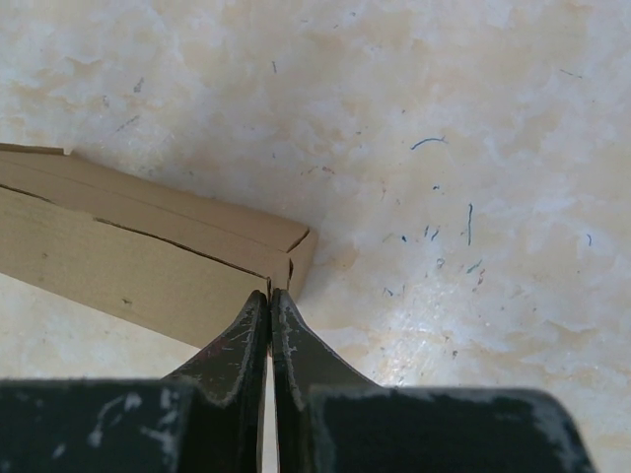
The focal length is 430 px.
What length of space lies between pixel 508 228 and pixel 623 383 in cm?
11.2

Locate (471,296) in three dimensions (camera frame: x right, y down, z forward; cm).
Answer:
(9.3, 3.6, 26.3)

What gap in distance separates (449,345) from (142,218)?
0.192 meters

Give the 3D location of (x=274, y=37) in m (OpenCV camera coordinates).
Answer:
(-0.026, -0.123, 0.263)

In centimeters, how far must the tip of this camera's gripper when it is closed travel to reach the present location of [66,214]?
10.3

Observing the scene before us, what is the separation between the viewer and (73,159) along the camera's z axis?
269mm

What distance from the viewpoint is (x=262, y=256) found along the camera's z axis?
18.9cm

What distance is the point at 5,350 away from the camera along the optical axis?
29.2 cm

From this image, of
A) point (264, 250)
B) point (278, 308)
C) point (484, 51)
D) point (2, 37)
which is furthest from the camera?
point (2, 37)

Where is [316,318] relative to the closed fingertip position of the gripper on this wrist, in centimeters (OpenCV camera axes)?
(1.6, 3.1, 12.3)

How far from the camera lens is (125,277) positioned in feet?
0.591

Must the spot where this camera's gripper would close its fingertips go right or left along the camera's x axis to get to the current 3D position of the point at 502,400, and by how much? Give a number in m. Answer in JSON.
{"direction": "right", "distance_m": 0.030}

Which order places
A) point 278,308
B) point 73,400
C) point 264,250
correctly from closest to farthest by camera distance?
1. point 73,400
2. point 278,308
3. point 264,250

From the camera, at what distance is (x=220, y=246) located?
0.188 meters

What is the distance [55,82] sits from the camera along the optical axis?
0.907 feet

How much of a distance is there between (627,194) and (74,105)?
346mm

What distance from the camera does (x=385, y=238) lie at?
26.5 cm

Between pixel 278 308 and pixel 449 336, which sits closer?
pixel 278 308

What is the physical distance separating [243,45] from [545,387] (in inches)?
10.95

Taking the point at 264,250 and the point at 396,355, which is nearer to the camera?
the point at 264,250

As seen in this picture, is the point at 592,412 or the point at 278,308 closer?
the point at 278,308

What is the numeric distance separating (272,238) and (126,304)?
78 mm

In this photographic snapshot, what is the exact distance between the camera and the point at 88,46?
273 mm

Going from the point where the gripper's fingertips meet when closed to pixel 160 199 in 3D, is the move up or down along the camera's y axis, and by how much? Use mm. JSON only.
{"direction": "up", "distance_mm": 43}

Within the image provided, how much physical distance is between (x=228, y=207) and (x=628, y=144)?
232 mm

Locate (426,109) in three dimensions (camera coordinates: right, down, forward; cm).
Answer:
(6.5, -7.5, 25.8)

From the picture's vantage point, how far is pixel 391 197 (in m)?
0.263
